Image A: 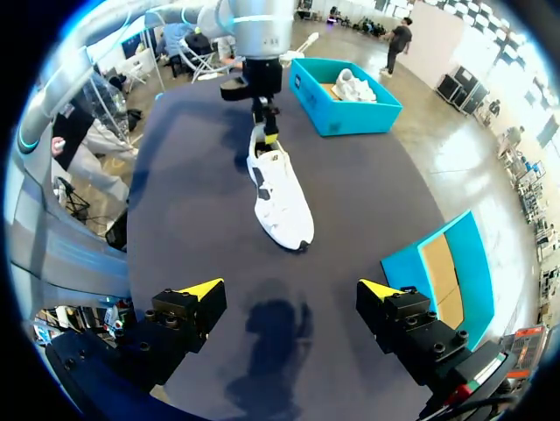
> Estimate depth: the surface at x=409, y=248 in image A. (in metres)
Roughly 0.308 meters from the viewpoint.
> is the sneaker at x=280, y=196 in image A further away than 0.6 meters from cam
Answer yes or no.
No
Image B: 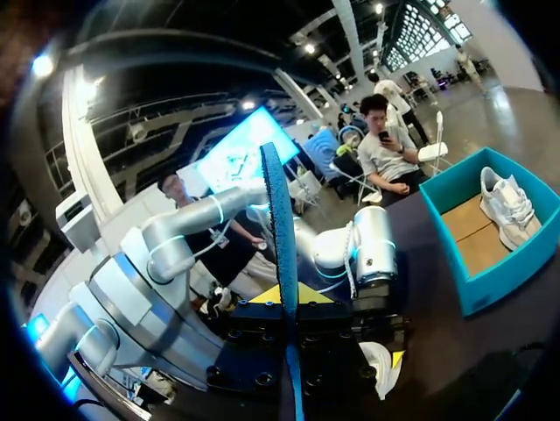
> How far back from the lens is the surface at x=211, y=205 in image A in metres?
The surface at x=211, y=205 in image A sits about 0.425 meters away.
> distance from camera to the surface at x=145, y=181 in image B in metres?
It's roughly 3.183 meters from the lens.
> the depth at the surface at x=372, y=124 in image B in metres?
That's 1.143 meters.
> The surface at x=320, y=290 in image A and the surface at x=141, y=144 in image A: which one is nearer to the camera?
The surface at x=320, y=290 in image A is closest.
